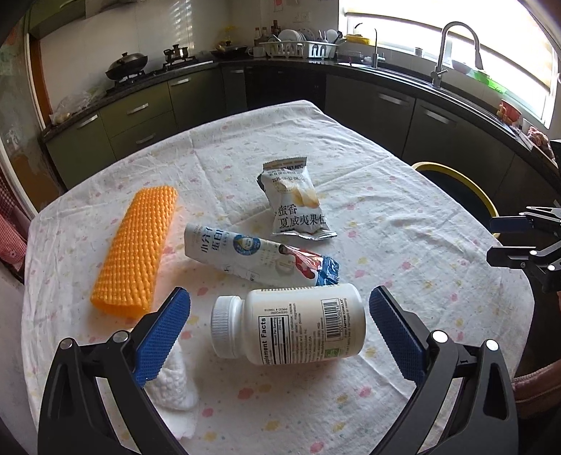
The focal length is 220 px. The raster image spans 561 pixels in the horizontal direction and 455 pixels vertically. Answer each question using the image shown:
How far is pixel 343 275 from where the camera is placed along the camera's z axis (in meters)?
0.172

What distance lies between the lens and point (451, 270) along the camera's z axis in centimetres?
16.8

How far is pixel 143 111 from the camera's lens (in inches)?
40.84

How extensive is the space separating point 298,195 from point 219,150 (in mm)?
190

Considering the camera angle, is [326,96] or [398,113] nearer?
[398,113]

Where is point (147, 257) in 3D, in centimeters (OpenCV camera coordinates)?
(-10.5, 2.4, 15.2)

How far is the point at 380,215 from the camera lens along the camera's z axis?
0.219 metres

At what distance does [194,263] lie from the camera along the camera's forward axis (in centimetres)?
18.0

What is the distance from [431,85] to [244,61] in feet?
3.428

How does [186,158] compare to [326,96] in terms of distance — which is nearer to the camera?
[186,158]

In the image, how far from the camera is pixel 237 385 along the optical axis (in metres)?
0.114

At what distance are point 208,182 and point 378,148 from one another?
10.64 inches

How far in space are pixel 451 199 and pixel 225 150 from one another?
34.3 centimetres

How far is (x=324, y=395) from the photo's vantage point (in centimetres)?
10.9

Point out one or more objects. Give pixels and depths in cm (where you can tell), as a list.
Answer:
- printed tube (257, 255): 15.9 cm
- snack packet (297, 205): 19.3 cm
- crumpled white tissue (170, 380)
- white pill bottle (289, 323): 10.3 cm
- orange mesh sleeve (135, 251)

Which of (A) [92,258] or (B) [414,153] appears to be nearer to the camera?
(A) [92,258]

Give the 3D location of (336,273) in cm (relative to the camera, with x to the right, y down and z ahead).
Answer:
(4.4, 3.6, 16.6)

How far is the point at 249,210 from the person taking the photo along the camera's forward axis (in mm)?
225
